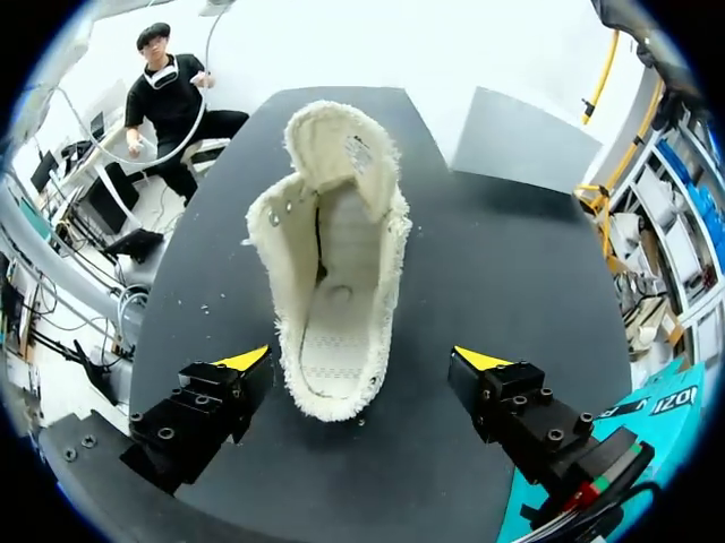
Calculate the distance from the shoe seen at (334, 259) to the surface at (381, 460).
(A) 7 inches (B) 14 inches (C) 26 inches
(A) 7 inches
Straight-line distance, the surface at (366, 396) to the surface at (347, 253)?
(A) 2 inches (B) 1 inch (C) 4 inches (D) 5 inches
(D) 5 inches
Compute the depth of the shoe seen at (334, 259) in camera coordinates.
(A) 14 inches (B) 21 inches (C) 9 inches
(C) 9 inches
